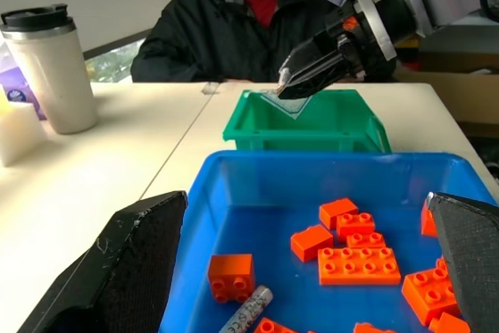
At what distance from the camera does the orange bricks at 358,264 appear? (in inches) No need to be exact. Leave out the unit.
11

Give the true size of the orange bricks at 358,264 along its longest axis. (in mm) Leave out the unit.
58

